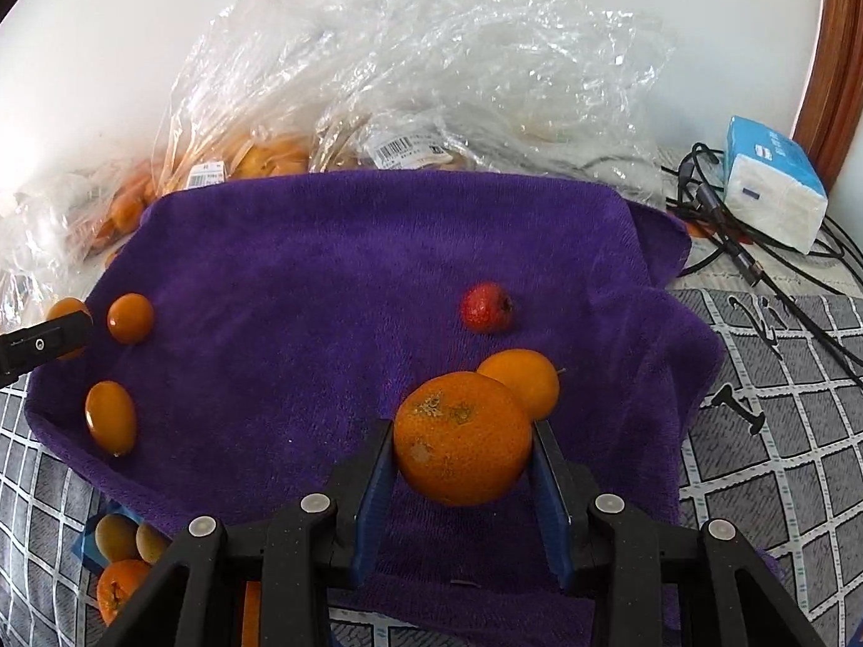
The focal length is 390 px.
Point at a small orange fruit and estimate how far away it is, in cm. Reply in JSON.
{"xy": [524, 377], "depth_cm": 13.5}
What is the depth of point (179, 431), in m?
0.147
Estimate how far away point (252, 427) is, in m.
0.150
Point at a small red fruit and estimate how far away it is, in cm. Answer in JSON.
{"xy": [486, 307], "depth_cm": 16.3}
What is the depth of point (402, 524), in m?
0.126
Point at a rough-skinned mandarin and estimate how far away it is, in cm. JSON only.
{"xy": [461, 445], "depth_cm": 9.7}
